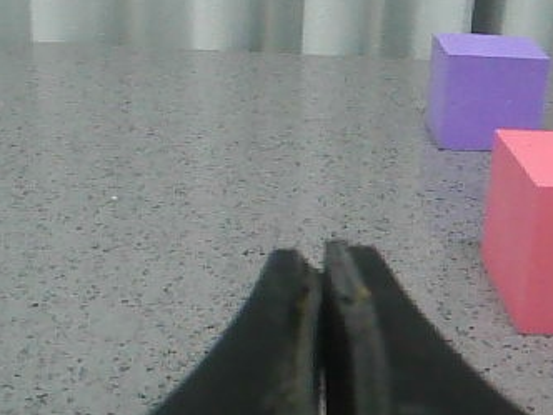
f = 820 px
the purple cube at (x=487, y=77) depth along approach from the fingertips (cm) = 35.7
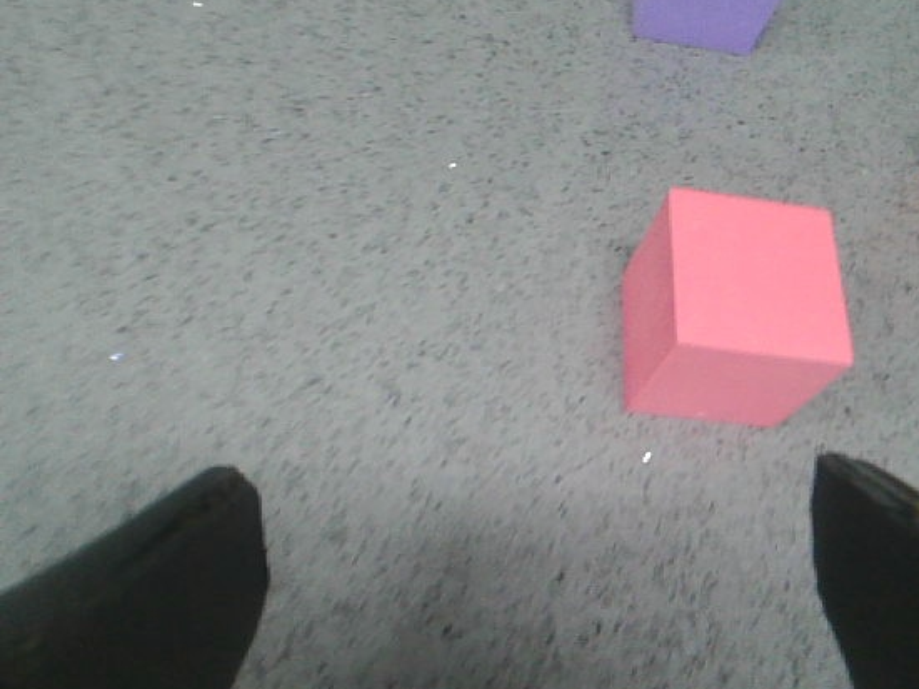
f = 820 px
the purple cube at (x=703, y=7) depth along approach from the fingertips (cm) = 30.7
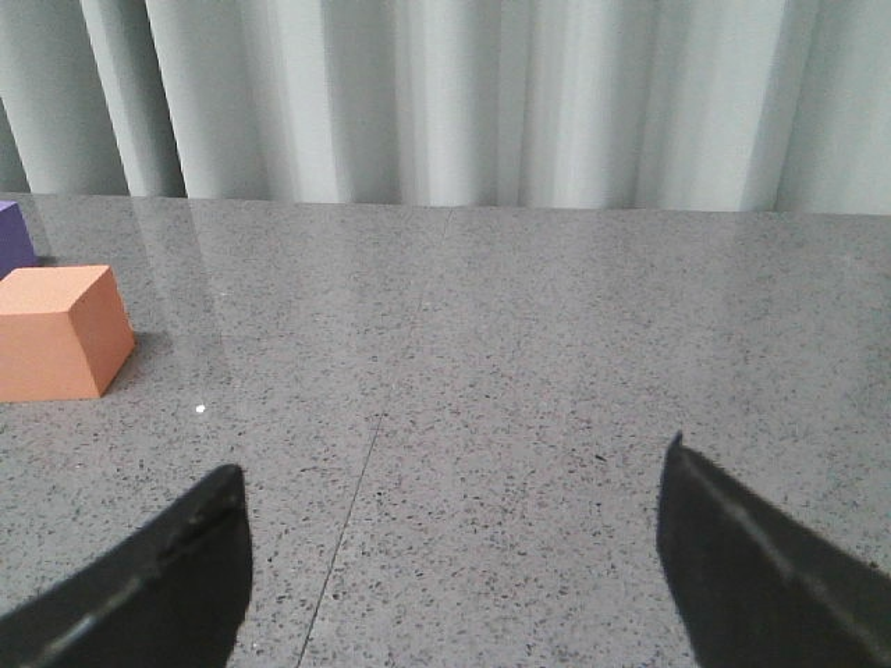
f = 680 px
the orange cube at (x=66, y=334) depth along approach from the fingertips (cm) = 26.9
